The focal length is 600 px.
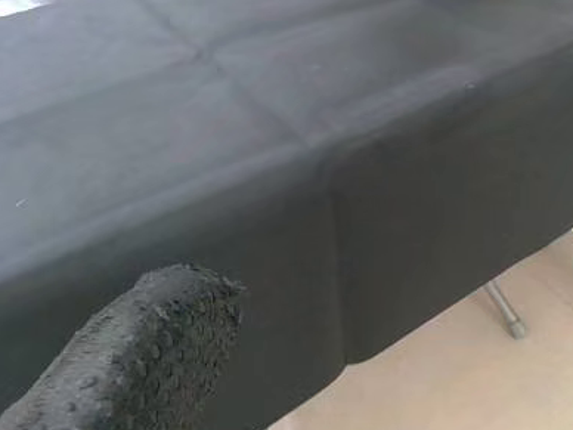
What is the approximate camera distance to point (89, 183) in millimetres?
226

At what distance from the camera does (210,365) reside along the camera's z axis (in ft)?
0.296

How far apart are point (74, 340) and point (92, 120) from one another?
193mm

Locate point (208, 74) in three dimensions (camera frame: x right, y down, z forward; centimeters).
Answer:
(-3.3, -6.1, 27.1)

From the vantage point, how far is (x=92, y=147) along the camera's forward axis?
0.790 feet

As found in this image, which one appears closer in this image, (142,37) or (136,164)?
(136,164)

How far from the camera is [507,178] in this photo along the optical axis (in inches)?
11.26

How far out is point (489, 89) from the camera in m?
0.260

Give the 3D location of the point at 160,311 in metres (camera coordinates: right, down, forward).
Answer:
(-0.016, 0.012, 0.078)

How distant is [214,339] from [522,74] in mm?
227

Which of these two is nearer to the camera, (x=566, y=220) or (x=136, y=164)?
(x=136, y=164)

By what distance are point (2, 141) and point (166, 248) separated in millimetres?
85

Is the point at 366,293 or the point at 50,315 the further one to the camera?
the point at 366,293

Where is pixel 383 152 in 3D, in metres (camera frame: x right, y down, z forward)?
(0.039, -0.025, 0.243)

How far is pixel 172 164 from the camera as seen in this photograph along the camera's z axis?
0.758ft

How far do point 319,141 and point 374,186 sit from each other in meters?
0.030

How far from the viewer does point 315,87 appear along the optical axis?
0.260 metres

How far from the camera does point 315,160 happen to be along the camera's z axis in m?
0.234

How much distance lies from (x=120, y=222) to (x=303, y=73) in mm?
106

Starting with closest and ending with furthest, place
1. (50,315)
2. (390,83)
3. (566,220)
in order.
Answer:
(50,315), (390,83), (566,220)

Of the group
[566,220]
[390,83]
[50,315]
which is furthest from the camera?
[566,220]

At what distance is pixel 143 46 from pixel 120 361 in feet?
0.807

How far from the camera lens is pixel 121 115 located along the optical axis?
0.254 m
